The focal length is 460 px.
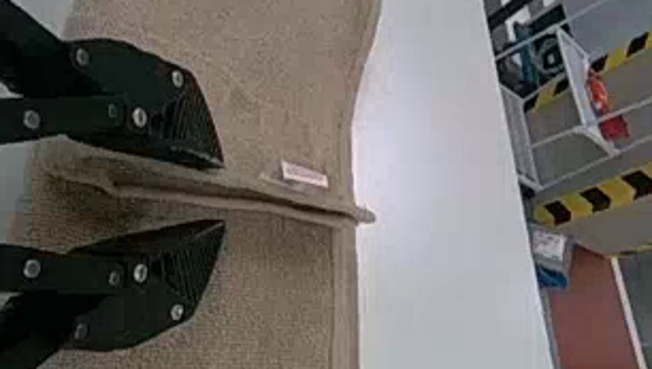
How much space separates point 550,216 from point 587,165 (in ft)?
0.96

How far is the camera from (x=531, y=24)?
253.0 cm

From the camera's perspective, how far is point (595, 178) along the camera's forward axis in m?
1.93

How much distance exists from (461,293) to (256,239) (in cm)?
17.3

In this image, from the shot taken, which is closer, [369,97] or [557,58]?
[369,97]

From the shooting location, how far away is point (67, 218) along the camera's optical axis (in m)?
0.22

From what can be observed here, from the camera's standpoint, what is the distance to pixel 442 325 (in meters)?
0.32

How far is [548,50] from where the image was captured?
7.791ft

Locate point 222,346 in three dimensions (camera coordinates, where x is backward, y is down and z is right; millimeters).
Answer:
(-224, 77, -48)

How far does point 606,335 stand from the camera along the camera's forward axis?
218.6cm

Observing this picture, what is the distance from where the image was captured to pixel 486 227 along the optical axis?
39.7cm

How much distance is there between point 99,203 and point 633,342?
2.92 metres

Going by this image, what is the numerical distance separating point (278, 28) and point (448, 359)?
0.835 feet

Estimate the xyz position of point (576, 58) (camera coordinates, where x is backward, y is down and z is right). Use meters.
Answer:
(-1.920, -0.554, 1.099)

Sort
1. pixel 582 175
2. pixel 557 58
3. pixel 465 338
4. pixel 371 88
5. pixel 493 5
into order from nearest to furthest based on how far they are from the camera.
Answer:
pixel 465 338 < pixel 371 88 < pixel 582 175 < pixel 557 58 < pixel 493 5

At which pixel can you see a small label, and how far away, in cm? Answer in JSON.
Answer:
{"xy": [305, 173], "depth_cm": 28.8}

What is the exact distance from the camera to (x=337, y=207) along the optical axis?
270 millimetres

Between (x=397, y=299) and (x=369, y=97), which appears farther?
(x=369, y=97)
